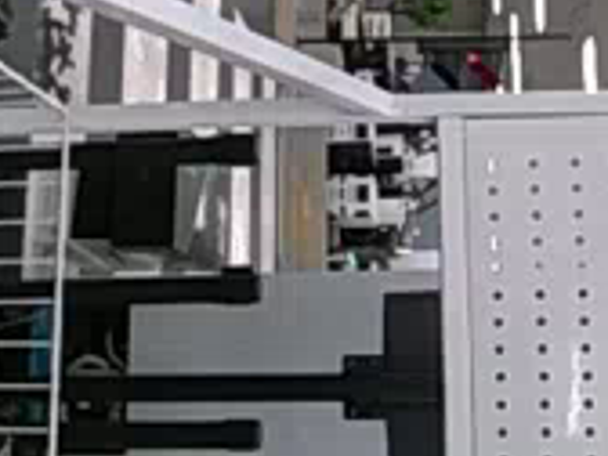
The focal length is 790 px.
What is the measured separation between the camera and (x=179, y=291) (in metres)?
1.666

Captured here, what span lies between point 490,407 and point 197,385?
97.0cm

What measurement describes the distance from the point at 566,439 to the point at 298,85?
25.3cm

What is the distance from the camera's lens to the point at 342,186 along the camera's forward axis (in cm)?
844.7

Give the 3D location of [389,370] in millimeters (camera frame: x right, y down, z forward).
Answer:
(146, 245, 1339)

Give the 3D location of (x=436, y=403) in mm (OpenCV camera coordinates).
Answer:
(225, 299, 1327)

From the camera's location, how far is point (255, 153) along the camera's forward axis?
5.565 feet

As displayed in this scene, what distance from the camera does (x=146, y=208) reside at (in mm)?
2276

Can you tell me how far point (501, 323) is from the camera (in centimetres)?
46.5

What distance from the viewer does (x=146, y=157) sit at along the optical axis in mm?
1723

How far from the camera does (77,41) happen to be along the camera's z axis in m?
2.837

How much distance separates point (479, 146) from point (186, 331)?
5.298ft

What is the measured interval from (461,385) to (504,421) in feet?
0.105

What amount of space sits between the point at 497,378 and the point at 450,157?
0.136 metres

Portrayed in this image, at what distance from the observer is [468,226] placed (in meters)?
0.473

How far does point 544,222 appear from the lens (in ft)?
1.533

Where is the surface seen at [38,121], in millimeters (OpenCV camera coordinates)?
(-177, -71, 528)

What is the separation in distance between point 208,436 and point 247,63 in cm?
129.1
